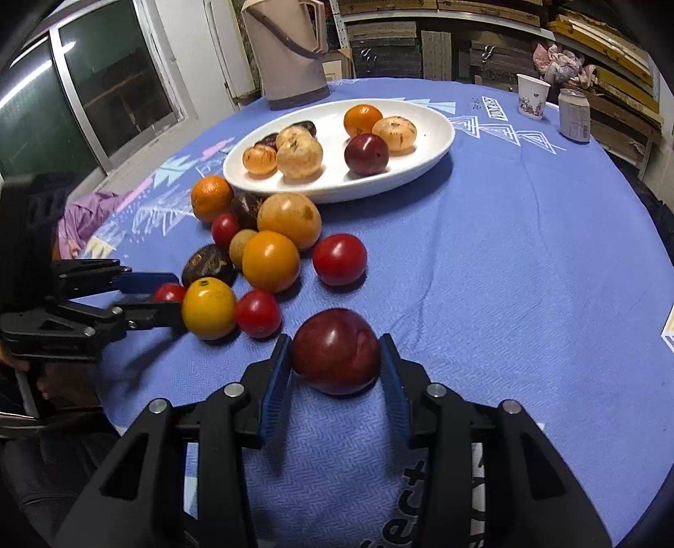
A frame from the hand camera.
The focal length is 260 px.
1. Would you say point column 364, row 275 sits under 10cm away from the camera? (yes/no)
no
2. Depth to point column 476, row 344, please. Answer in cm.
12cm
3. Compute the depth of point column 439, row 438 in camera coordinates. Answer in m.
0.06m
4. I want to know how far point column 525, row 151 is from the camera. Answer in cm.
24cm
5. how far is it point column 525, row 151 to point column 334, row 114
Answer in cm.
28cm
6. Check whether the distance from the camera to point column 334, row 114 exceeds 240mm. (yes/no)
yes
